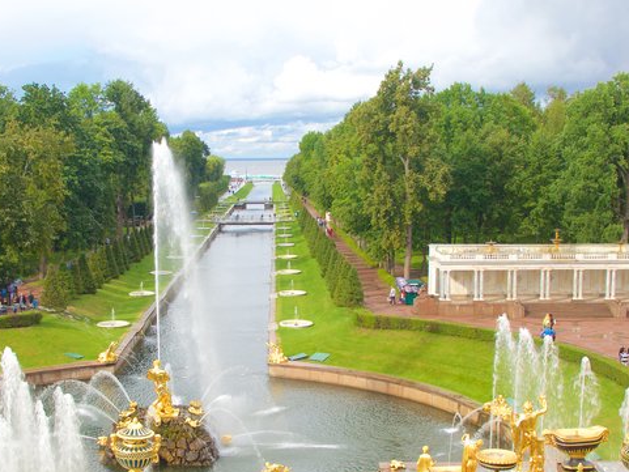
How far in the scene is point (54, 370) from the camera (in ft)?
138

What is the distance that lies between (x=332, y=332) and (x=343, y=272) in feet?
28.0

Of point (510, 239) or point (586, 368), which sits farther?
point (510, 239)

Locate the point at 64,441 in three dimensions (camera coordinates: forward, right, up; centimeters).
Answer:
(2990, -831, -683)

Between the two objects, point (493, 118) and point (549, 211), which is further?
point (493, 118)

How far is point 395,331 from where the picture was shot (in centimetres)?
4803

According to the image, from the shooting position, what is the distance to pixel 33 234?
59.2m

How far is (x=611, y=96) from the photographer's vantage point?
6421cm

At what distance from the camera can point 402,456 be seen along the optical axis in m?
31.1

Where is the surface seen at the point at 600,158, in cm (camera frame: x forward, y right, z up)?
(6224, 1880, 504)

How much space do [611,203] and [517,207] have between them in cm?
680

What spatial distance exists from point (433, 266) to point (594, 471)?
46888 mm

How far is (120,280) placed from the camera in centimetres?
7124

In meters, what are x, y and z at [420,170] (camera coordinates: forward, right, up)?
(64.13, 7.24, 4.47)

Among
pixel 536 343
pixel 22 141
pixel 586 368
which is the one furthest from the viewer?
pixel 22 141

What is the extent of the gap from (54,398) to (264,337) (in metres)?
15.8

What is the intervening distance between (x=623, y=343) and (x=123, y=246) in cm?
4534

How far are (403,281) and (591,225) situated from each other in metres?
13.1

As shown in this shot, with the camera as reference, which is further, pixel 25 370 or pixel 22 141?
pixel 22 141

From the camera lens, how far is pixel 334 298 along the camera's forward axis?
187 feet

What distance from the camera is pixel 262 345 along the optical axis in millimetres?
49829

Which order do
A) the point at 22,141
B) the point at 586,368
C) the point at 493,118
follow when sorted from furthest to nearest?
1. the point at 493,118
2. the point at 22,141
3. the point at 586,368

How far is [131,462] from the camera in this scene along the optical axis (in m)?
13.8
